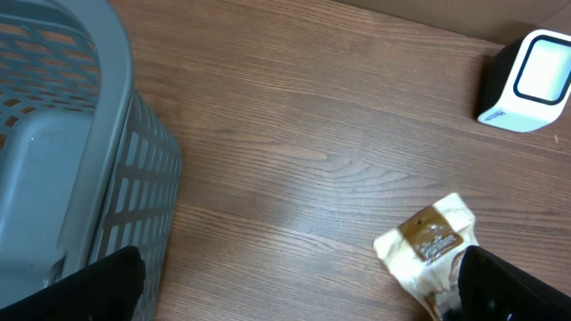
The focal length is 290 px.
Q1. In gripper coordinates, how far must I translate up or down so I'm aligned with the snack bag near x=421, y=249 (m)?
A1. It's 0.222m down in the gripper's frame.

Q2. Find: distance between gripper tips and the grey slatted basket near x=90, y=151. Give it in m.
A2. Approximately 0.127m.

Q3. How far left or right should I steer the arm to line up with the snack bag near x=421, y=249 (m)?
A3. Looks like 0.192m to the right.

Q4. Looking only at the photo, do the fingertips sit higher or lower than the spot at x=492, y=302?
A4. The fingertips are higher in the photo.

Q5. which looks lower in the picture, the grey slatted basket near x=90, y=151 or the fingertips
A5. In the picture, the fingertips appear lower than the grey slatted basket near x=90, y=151.

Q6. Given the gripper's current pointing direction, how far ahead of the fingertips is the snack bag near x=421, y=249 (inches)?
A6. 9.6in forward.

